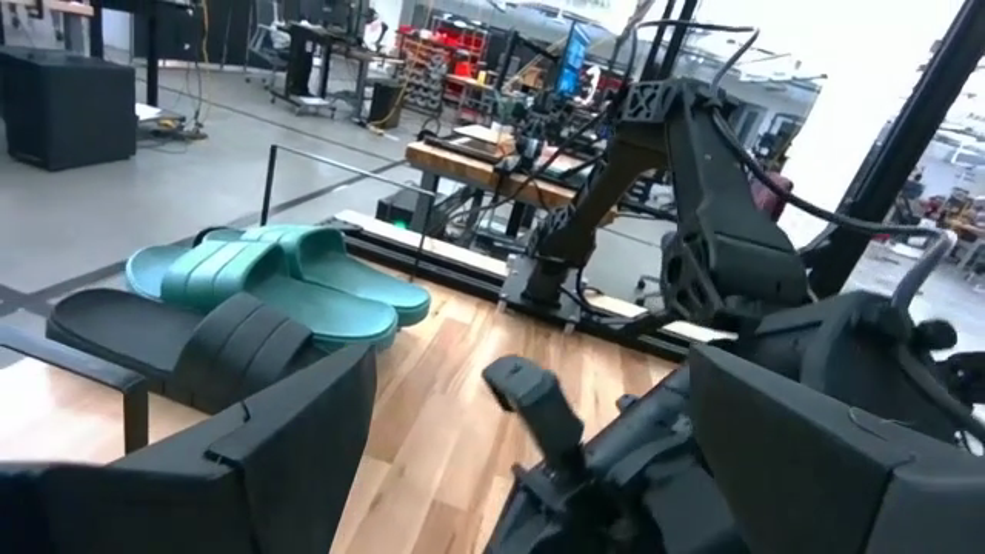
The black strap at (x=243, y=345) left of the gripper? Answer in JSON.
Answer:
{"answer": true}
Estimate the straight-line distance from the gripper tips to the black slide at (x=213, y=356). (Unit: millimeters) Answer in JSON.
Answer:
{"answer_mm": 321}
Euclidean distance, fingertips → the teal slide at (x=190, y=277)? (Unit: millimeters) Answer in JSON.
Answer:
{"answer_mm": 429}
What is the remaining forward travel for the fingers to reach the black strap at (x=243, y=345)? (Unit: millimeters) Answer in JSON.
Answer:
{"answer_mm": 227}
